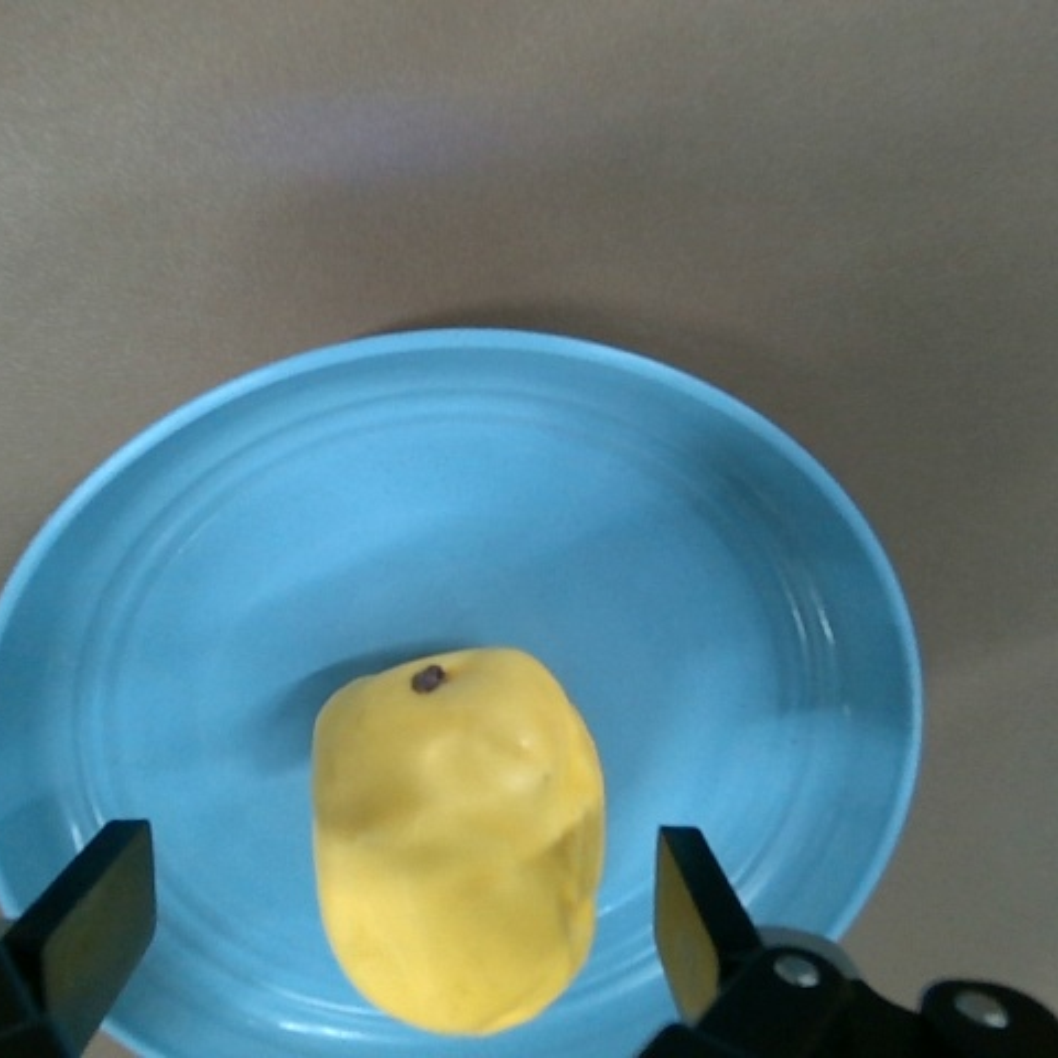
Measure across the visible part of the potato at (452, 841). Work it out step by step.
Physical span ≈ 5.6 cm
Opposite edges: (314, 841), (605, 841)
Span in the image = 605 − 314 = 291 px
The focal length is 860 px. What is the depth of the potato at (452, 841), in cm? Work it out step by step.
Depth = focal length × physical span / span in the image = 860 × 5.6 / 291 = 16.5 cm
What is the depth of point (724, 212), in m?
0.167
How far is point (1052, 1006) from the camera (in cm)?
24.7
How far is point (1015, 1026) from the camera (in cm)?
9.2
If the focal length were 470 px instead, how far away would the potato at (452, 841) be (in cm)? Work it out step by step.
Depth = focal length × physical span / span in the image = 470 × 5.6 / 291 = 9.0 cm
